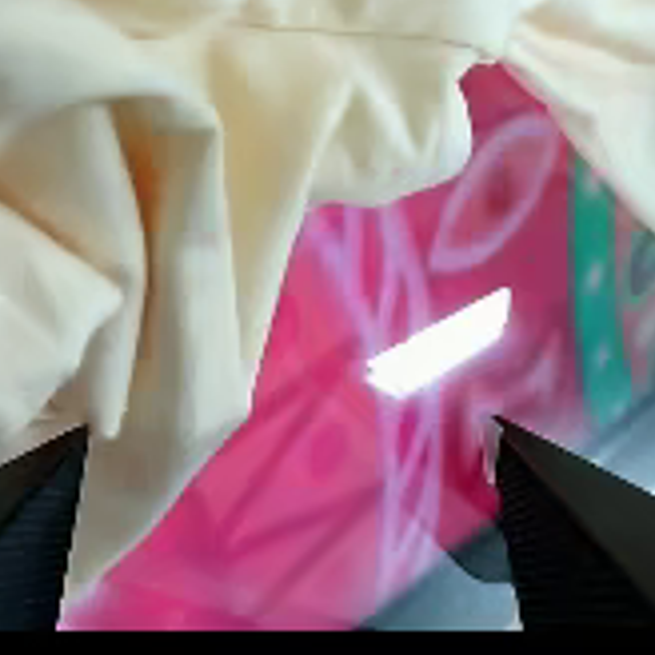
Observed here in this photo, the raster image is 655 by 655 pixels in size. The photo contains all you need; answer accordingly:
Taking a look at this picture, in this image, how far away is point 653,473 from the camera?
1.690ft

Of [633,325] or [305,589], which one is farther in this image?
[633,325]

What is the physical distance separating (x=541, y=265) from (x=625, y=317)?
0.324 ft

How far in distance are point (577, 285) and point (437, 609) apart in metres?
0.160

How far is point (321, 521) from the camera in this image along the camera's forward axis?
361 mm

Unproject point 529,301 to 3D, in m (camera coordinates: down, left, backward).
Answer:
(-0.011, -0.088, -0.422)

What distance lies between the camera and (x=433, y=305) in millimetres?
369

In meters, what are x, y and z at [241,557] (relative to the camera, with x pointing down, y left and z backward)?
(0.080, 0.030, -0.333)

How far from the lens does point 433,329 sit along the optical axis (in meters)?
0.375

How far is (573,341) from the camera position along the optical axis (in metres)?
0.463

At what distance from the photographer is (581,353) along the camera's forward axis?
0.472m

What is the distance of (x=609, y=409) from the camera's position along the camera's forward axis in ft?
1.690

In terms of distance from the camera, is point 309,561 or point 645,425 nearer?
point 309,561

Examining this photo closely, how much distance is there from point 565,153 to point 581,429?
0.520ft

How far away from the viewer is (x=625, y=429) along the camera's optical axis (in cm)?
51.3

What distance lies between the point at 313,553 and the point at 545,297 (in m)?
0.157

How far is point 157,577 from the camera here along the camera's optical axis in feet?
0.997

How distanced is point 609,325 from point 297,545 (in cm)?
21.6

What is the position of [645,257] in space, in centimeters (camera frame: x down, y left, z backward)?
(-3.5, -16.0, -49.1)

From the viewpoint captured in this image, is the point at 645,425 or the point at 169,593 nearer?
the point at 169,593

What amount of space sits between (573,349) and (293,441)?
0.610ft
